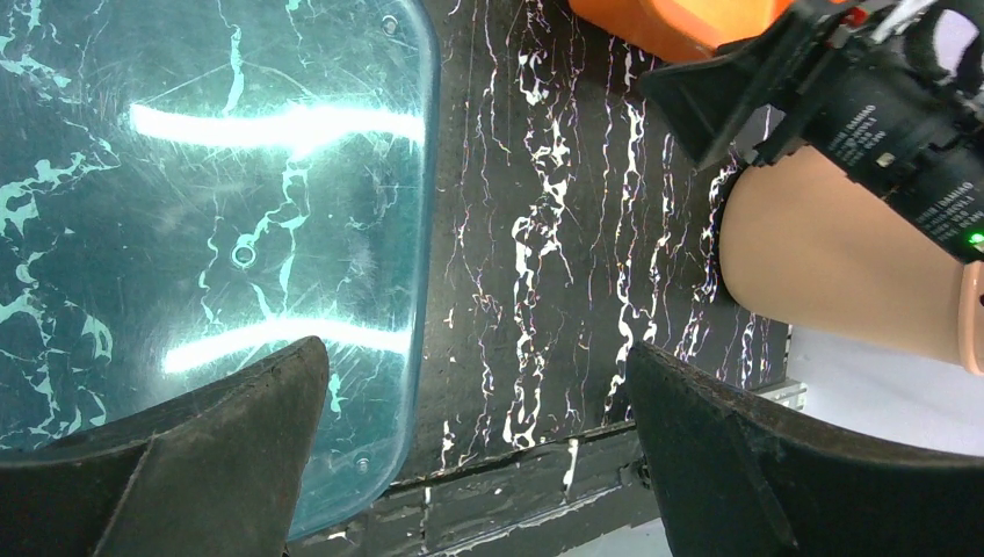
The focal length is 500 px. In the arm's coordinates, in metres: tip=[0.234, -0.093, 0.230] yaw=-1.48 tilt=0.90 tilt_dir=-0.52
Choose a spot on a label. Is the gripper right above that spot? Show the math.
Label: at (855, 139)
Going straight down, the gripper lands at: (283, 262)
Gap right in the image ≈ 0.234 m
Gap up in the image ≈ 0.072 m
Image right, in the arm's axes = (cos(yaw), sin(yaw)) = (cos(-1.48), sin(-1.48)) = (0.091, -0.996)
Image up, in the arm's axes = (-sin(yaw), cos(yaw)) = (0.996, 0.091)
Move = gap right × image right + gap up × image up = 0.234 × (0.091, -0.996) + 0.072 × (0.996, 0.091) = (0.093, -0.227) m
Target = tip + move = (0.234, -0.093) + (0.093, -0.227) = (0.327, -0.320) m
Distance to move = √(0.093² + (-0.227)²) = 0.245 m
Lined up (within 0.02 m)? 0.245 ≥ 0.02, so no
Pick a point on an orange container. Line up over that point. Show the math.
Orange container: at (678, 29)
Going straight down, the gripper lands at: (283, 262)
Gap right in the image ≈ 0.250 m
Gap up in the image ≈ 0.158 m
Image right, in the arm's axes = (cos(yaw), sin(yaw)) = (cos(-1.48), sin(-1.48)) = (0.091, -0.996)
Image up, in the arm's axes = (-sin(yaw), cos(yaw)) = (0.996, 0.091)
Move = gap right × image right + gap up × image up = 0.250 × (0.091, -0.996) + 0.158 × (0.996, 0.091) = (0.180, -0.235) m
Target = tip + move = (0.234, -0.093) + (0.180, -0.235) = (0.414, -0.328) m
Distance to move = √(0.180² + (-0.235)²) = 0.296 m
Lined up before moving (within 0.02 m)? 0.296 ≥ 0.02, so no
